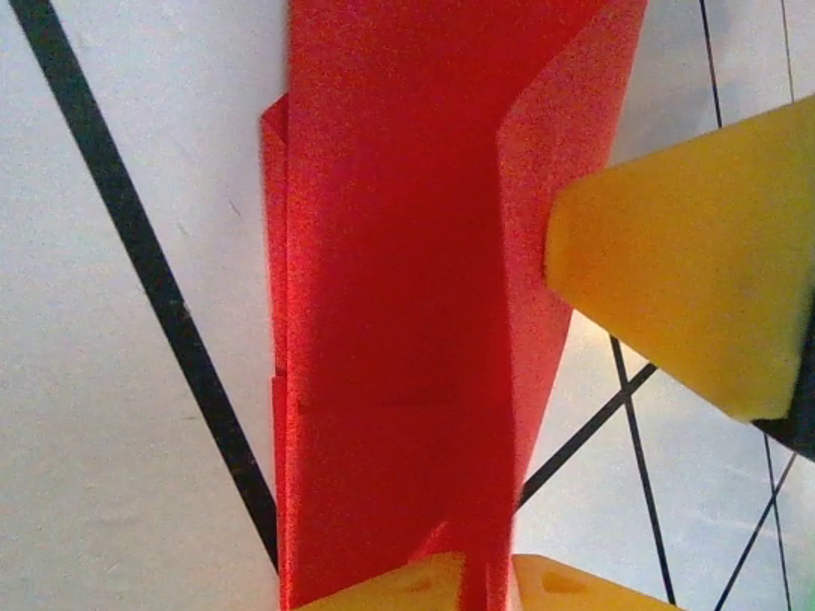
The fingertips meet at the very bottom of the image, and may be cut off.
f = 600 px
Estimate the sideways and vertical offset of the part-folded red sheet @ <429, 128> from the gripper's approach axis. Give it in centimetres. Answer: You'd move 1.0 centimetres left and 6.4 centimetres up.
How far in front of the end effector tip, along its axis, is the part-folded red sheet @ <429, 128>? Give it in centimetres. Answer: 3.7 centimetres ahead.
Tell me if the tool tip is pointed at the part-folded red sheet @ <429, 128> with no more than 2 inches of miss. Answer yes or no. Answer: no
